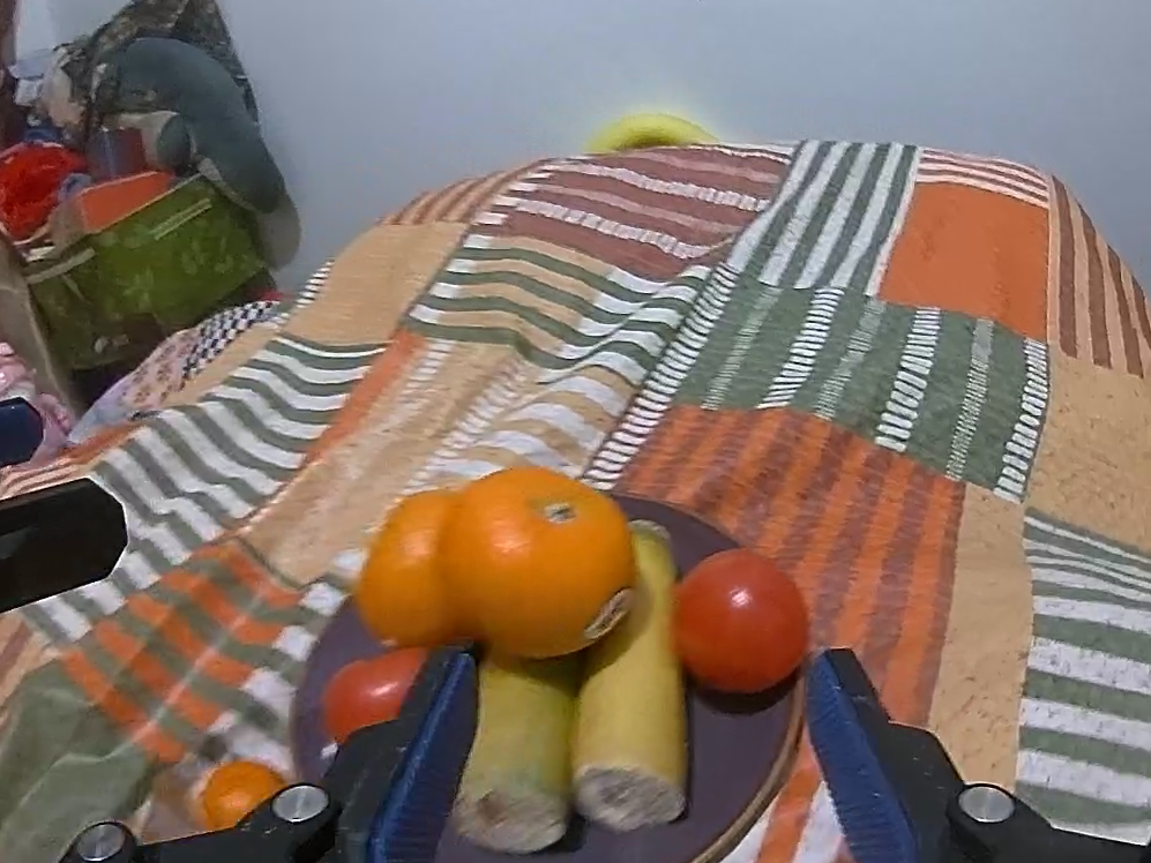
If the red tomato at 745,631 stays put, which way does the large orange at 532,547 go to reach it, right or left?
right
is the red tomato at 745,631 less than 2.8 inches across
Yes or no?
yes
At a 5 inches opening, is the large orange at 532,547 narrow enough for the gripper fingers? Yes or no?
yes
